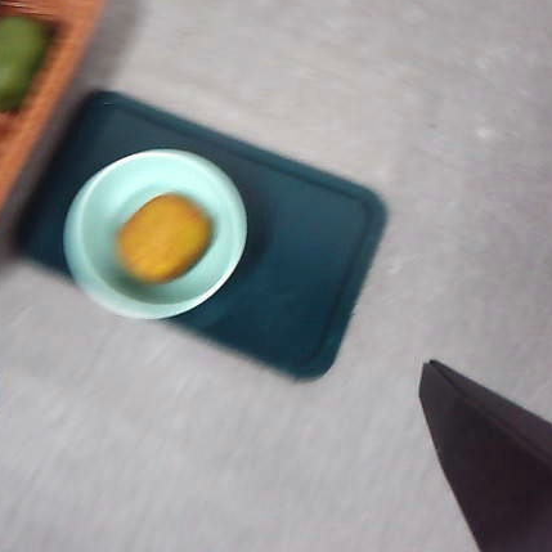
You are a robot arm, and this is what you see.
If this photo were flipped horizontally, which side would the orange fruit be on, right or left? right
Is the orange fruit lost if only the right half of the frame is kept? yes
